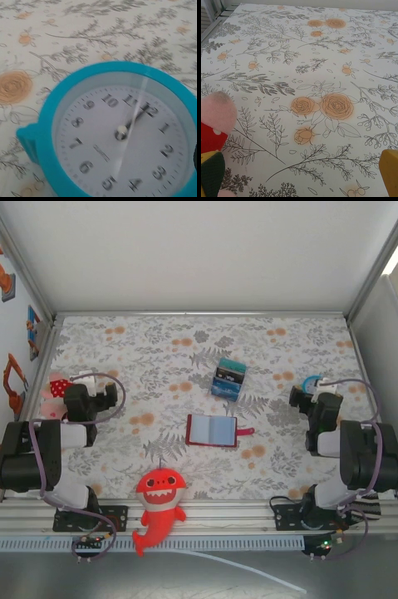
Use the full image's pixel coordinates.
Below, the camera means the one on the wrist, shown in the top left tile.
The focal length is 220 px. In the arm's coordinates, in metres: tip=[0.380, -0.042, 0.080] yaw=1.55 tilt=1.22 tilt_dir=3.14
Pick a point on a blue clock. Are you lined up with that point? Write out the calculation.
Blue clock: pixel (120, 129)
Spot straight below the gripper: (89, 178)
Gap right in the picture ≈ 0.020 m
Gap up in the picture ≈ 0.027 m
Picture right, in the arm's axes = (cos(yaw), sin(yaw)) = (cos(1.55), sin(1.55)) = (0.021, 1.000)
Picture up, in the arm's axes = (-sin(yaw), cos(yaw)) = (-1.000, 0.021)
Move = gap right × picture right + gap up × picture up = 0.020 × (0.021, 1.000) + 0.027 × (-1.000, 0.021) = (-0.027, 0.021) m
New position = tip + move = (0.380, -0.042) + (-0.027, 0.021) = (0.353, -0.021) m
Length of the move = √((-0.027)² + 0.021²) = 0.034 m
Lined up (within 0.02 m)? 0.034 ≥ 0.02, so no
